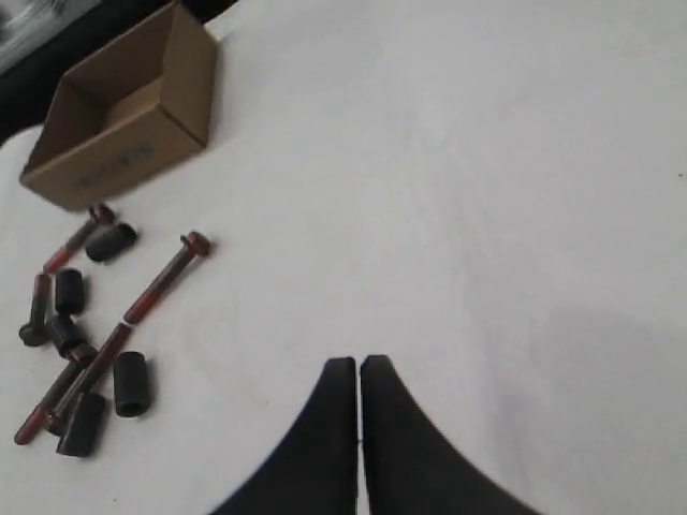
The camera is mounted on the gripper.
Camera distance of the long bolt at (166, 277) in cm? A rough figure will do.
around 33 centimetres

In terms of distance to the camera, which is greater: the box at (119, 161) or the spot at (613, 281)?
the box at (119, 161)

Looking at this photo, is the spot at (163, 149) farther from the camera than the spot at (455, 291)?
yes

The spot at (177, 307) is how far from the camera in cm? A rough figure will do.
around 32 centimetres

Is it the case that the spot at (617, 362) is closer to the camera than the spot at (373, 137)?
yes

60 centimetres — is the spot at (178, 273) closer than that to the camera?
yes

